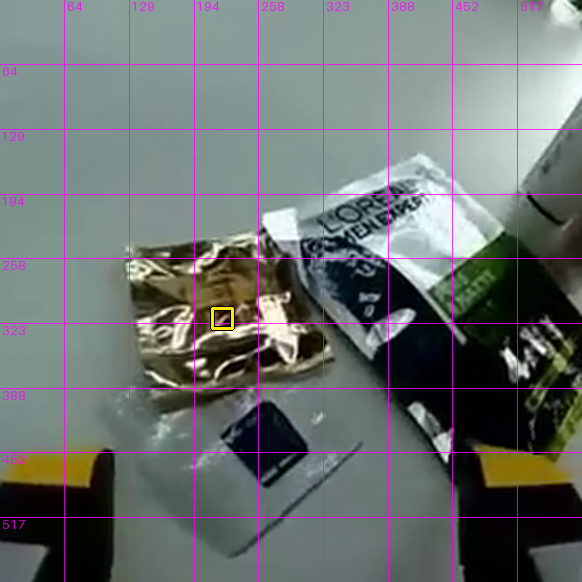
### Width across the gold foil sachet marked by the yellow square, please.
2.3 inches.

